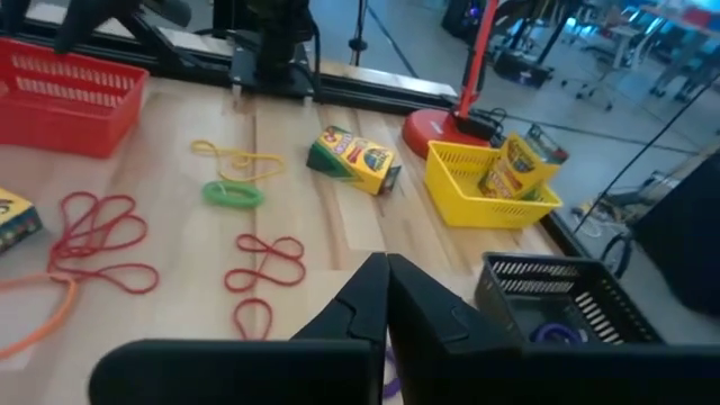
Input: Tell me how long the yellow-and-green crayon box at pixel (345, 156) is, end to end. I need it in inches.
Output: about 4.5 inches
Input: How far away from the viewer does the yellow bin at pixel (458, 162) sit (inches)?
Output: about 19.8 inches
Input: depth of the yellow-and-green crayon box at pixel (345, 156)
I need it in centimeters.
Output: about 44.8 centimeters
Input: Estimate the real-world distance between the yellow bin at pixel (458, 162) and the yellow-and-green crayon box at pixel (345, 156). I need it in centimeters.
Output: about 16.4 centimeters
